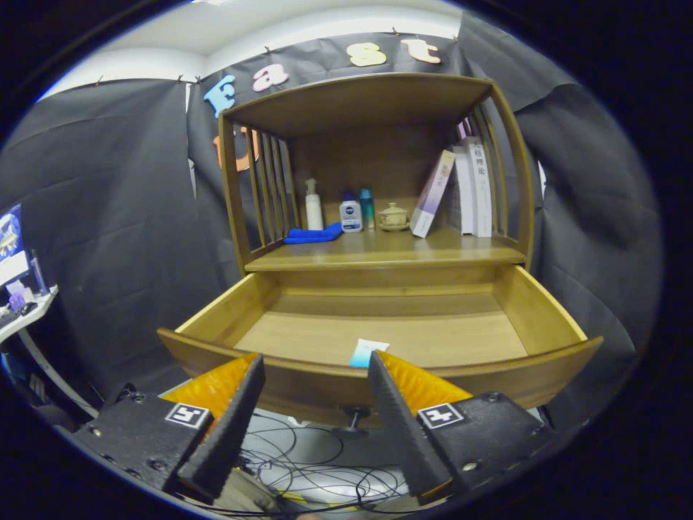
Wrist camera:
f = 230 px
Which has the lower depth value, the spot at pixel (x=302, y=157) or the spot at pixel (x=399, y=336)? The spot at pixel (x=399, y=336)
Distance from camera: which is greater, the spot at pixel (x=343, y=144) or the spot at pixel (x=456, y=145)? The spot at pixel (x=343, y=144)
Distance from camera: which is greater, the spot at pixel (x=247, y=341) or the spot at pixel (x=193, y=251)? The spot at pixel (x=193, y=251)
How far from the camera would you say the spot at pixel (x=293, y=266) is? 41.8 centimeters
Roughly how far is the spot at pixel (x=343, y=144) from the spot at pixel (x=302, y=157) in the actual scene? 14.1 centimeters
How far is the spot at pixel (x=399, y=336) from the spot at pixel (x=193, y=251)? 117.1 centimeters
